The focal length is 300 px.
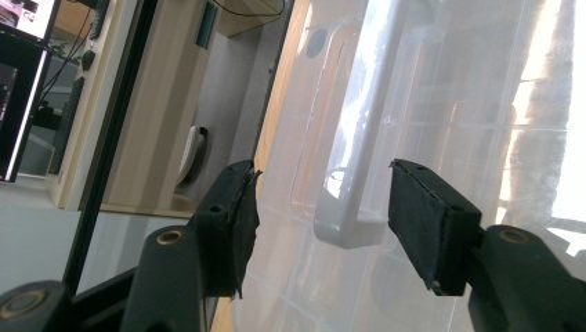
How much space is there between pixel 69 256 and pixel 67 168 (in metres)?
0.42

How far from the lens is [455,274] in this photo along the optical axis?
7.4cm

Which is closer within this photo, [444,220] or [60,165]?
[444,220]

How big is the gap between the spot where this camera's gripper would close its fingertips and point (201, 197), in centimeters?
184.4

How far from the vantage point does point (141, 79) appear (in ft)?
4.12

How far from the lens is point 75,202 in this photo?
1.12 m

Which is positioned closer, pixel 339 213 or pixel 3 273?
pixel 339 213

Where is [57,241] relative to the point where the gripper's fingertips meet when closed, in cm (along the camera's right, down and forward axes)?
(-88.3, 27.2, 98.5)

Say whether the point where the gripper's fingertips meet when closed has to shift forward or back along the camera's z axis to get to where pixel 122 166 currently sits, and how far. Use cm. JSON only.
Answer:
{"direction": "forward", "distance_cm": 113.2}

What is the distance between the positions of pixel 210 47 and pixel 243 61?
388mm

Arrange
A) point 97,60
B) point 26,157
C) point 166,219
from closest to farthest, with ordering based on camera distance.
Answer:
point 97,60 → point 166,219 → point 26,157

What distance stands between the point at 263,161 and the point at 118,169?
39.27 inches

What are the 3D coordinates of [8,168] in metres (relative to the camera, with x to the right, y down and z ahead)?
(-1.226, 0.011, 1.283)

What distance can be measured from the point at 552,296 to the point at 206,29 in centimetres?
158.8

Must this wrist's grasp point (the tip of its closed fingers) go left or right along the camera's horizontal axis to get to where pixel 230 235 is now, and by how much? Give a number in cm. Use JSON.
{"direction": "left", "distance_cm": 2.5}

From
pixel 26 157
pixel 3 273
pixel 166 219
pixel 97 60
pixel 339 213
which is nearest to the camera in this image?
pixel 339 213

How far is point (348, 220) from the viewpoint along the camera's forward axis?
10.5cm

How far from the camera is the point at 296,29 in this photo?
1.708ft

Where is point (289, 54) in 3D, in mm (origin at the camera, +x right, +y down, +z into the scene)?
(-8, -193, 522)

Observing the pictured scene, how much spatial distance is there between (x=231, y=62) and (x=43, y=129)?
1.11 m

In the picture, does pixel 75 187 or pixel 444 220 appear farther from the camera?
pixel 75 187

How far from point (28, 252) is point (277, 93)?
1129mm

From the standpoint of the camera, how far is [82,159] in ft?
3.69

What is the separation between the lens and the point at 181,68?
1.36m

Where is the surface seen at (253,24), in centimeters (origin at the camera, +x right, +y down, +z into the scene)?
(-23.6, -83.0, 175.7)

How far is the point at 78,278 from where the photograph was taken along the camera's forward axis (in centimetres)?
89.4

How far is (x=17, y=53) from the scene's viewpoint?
126.2 cm
